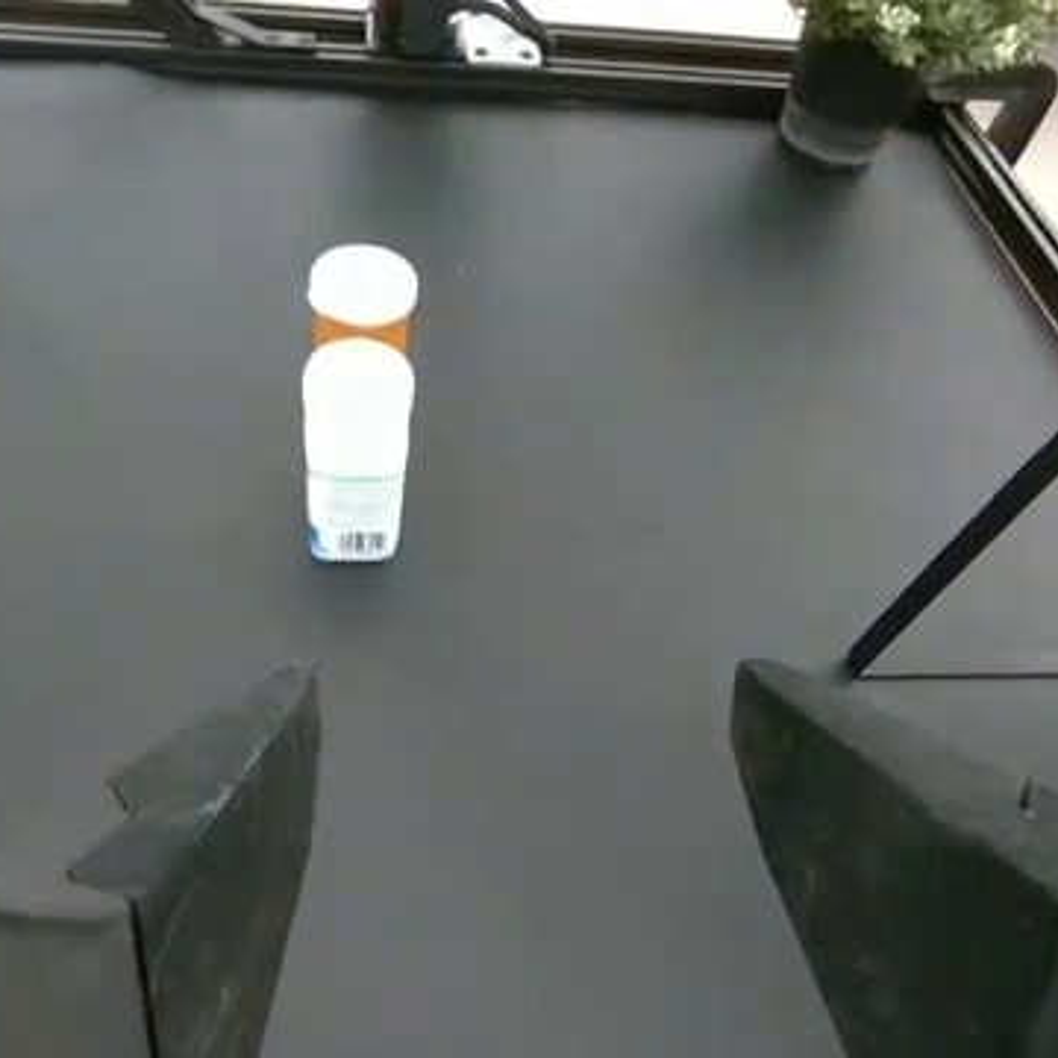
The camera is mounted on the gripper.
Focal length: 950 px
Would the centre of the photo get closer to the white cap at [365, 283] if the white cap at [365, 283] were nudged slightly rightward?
yes
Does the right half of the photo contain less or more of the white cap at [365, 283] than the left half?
less
